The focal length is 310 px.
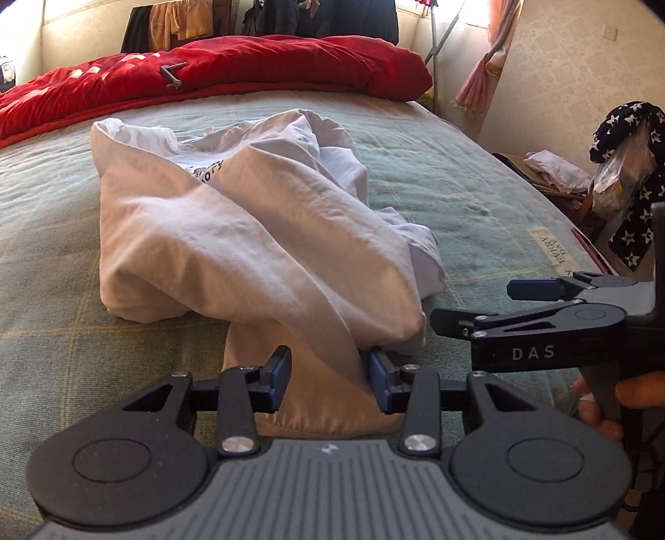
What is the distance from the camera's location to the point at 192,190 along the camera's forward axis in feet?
0.635

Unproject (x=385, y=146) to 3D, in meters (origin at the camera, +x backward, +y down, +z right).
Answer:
(-0.498, -0.232, 0.097)

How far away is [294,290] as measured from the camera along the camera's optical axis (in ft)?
0.496

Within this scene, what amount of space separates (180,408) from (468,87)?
229.9 centimetres

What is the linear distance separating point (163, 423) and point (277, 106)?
66.1cm

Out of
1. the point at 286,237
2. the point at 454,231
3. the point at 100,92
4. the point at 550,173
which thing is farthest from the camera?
the point at 550,173

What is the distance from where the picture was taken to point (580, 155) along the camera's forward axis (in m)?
1.076

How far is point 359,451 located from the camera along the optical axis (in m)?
0.057

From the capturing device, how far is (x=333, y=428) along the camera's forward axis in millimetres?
141

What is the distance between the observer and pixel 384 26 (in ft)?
4.280

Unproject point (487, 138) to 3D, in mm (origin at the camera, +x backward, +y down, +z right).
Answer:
(-1649, -909, 1016)

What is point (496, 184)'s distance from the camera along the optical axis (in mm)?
493

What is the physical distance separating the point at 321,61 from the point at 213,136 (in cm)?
49.9

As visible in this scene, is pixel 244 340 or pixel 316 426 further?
pixel 244 340

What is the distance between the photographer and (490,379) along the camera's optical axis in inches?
3.34

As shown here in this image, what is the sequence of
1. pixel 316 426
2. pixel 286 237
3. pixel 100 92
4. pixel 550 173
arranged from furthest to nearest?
pixel 550 173 → pixel 100 92 → pixel 286 237 → pixel 316 426

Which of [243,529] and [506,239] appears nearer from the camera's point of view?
[243,529]

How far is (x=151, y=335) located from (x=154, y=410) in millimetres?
133

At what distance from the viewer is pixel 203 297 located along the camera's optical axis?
0.155 metres

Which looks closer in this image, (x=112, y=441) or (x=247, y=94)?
(x=112, y=441)

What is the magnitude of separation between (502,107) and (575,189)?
91.1 centimetres

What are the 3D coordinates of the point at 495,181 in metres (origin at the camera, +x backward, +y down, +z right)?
(-0.500, -0.185, 0.311)

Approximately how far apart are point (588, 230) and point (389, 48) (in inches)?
39.70
